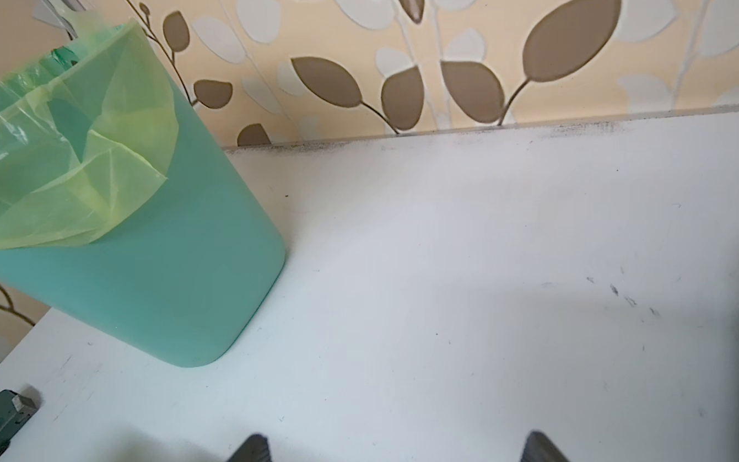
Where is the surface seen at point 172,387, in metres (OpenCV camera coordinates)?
(-0.216, 0.162, 0.415)

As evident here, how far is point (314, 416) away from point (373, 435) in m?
0.060

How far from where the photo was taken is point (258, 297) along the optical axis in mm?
430

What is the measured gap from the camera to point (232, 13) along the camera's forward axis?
0.556m

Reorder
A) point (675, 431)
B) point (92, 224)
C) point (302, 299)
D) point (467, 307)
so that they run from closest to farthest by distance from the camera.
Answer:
point (675, 431) → point (92, 224) → point (467, 307) → point (302, 299)

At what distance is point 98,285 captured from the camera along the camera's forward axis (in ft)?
0.976

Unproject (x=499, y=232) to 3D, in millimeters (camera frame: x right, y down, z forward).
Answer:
(134, 2, 372)

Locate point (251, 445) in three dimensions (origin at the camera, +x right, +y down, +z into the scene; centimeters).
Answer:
(-2.8, 4.9, 9.0)

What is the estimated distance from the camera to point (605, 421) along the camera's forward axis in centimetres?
24.0

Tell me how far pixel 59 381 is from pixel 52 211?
14.49 inches

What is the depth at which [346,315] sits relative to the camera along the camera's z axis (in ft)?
1.259

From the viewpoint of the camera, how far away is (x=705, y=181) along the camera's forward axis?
12.46 inches

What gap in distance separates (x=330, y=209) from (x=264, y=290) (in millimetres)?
136

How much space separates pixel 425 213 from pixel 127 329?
31.3cm

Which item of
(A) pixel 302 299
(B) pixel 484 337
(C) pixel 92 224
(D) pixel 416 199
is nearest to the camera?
(C) pixel 92 224

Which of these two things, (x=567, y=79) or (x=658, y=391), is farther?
(x=567, y=79)

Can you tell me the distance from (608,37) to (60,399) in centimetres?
74.5

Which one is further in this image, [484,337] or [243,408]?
[243,408]

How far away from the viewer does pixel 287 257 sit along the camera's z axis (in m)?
0.481

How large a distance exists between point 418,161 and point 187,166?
282mm

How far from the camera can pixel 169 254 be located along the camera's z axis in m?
0.329

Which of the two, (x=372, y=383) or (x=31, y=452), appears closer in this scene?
(x=372, y=383)

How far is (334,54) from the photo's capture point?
53.6cm
